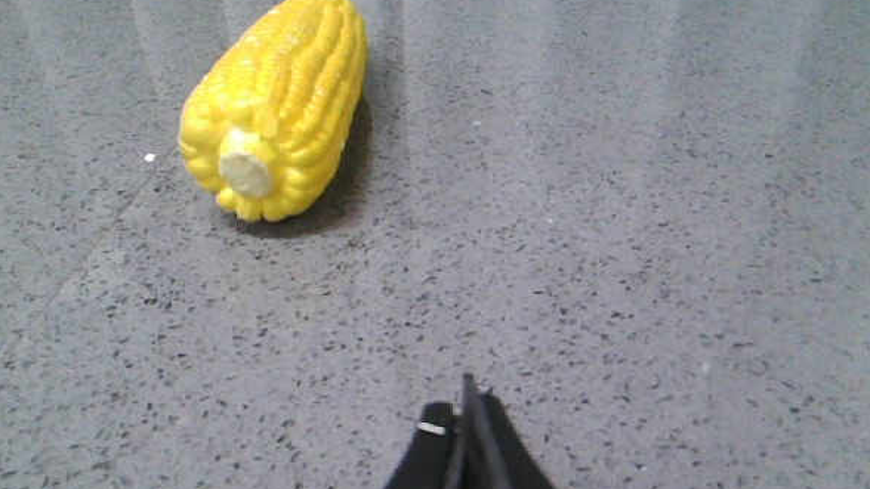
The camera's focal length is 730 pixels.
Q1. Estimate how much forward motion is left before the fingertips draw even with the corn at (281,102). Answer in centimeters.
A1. 13.0 centimeters

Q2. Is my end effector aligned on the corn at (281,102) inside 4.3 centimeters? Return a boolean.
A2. False

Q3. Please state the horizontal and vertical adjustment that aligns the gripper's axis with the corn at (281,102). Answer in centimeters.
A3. 5.7 centimeters to the left, then 3.6 centimeters up

